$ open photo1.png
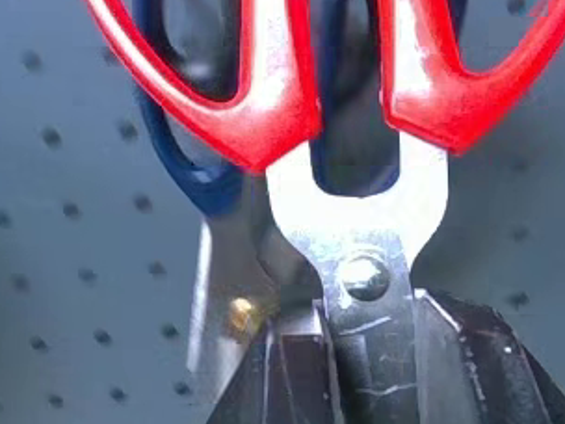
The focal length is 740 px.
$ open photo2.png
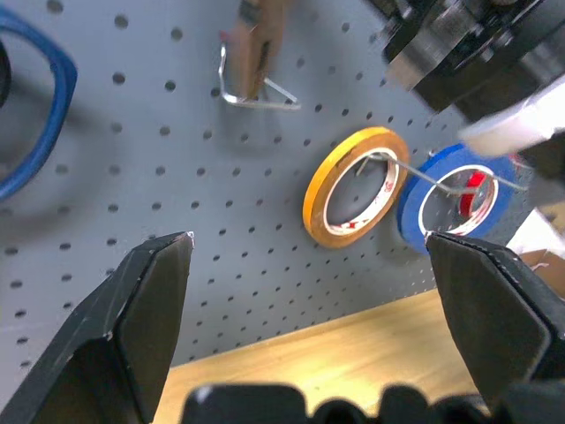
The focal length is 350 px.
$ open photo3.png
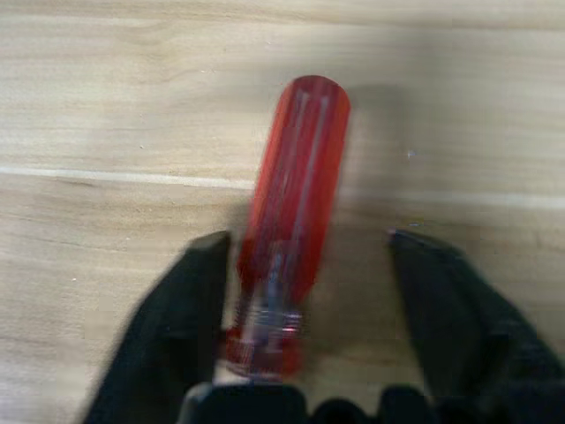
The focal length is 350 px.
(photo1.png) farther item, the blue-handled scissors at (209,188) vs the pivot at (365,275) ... the blue-handled scissors
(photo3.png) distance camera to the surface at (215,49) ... 14.3 cm
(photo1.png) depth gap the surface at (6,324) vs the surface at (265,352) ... 18.0 cm
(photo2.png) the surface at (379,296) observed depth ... 43.3 cm
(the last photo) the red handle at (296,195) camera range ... 9.9 cm
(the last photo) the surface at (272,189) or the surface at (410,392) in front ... the surface at (410,392)
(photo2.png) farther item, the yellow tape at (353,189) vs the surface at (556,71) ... the yellow tape at (353,189)
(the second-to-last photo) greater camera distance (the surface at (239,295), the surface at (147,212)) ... the surface at (239,295)
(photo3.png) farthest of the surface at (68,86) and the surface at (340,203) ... the surface at (68,86)
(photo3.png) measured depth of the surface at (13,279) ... 12.1 cm
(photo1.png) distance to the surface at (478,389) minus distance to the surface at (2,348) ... -19.4 cm
